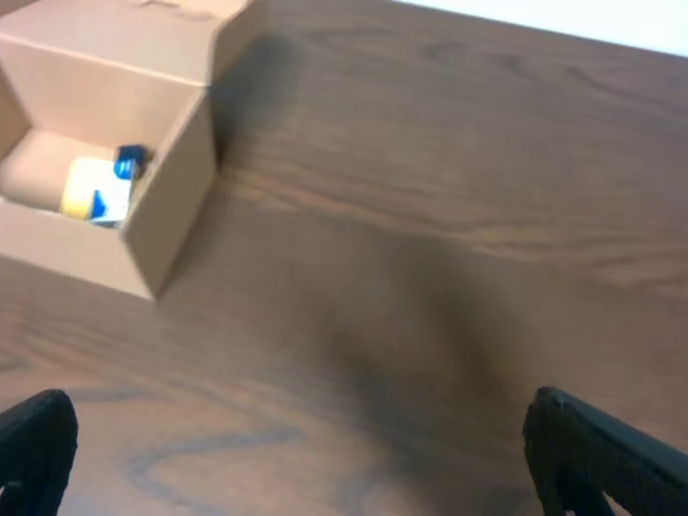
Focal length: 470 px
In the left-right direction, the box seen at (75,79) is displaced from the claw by 0.179 meters left.
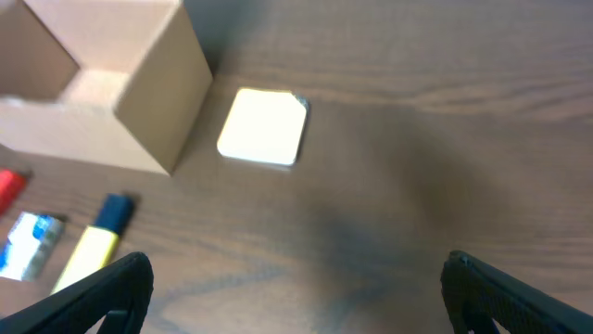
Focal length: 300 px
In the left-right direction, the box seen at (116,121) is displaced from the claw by 0.132 meters left.
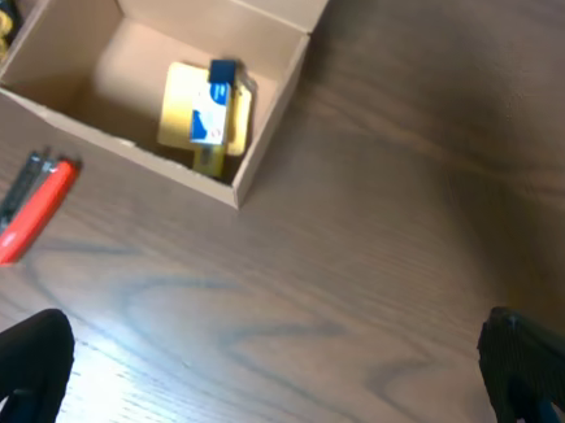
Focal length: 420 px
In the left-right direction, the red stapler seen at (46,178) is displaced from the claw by 0.201 meters left.
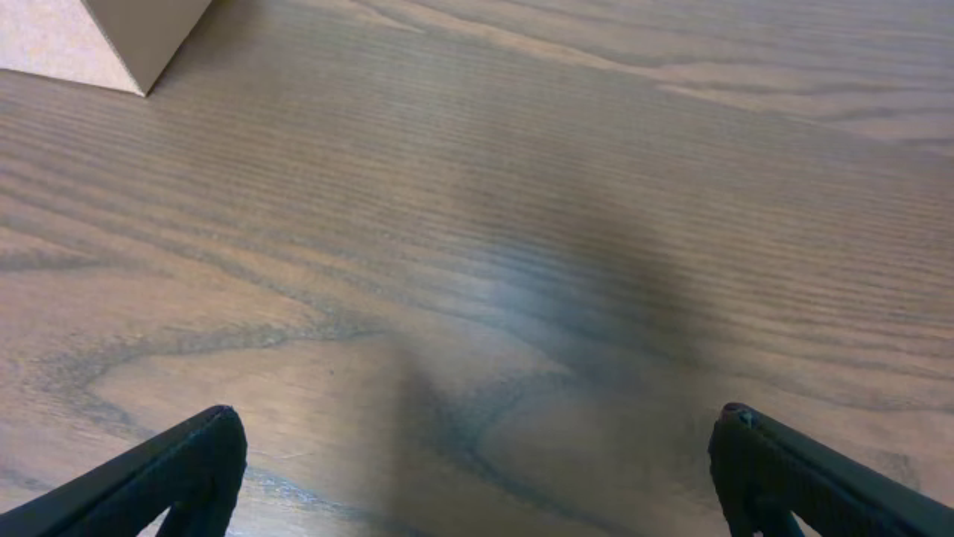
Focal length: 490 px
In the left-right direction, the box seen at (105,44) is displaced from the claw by 0.162 meters left.
